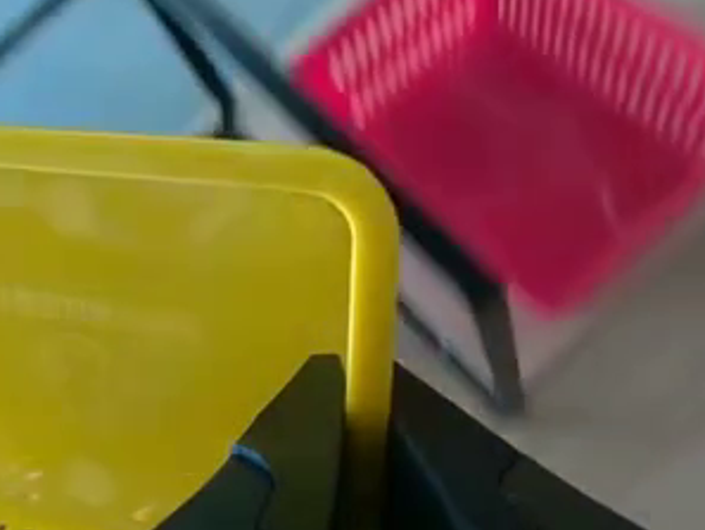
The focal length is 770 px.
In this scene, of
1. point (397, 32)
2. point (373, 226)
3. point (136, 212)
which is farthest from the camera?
point (397, 32)

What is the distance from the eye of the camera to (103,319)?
0.470ft

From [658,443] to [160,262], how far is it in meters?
0.27

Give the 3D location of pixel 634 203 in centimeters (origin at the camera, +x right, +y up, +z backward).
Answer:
(13.0, 2.9, -36.5)

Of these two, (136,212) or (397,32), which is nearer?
(136,212)

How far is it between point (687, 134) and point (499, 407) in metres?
0.15

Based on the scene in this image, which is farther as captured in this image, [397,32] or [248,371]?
[397,32]

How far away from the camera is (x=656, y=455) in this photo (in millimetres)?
332

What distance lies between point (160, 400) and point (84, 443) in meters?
0.02

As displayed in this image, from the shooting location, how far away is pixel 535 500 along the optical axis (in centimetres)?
6.7

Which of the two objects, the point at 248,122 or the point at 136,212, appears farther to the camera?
the point at 248,122

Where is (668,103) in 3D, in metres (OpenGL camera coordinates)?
(0.141, 0.073, -0.356)

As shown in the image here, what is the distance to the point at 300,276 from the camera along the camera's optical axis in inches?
5.20

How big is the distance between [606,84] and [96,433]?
0.31 m

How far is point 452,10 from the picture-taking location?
39.8cm

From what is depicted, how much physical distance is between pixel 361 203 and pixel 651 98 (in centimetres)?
32.1

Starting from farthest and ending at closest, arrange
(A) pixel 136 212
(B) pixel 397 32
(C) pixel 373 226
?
(B) pixel 397 32 → (A) pixel 136 212 → (C) pixel 373 226

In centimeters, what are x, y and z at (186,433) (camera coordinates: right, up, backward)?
(-3.2, -3.2, -14.6)

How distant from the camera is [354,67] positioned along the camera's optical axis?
0.39 metres

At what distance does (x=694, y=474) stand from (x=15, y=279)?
0.29 metres

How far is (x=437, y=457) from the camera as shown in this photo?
0.07 m

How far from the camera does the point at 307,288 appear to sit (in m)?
0.13

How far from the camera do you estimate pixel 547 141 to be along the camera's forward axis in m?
0.39
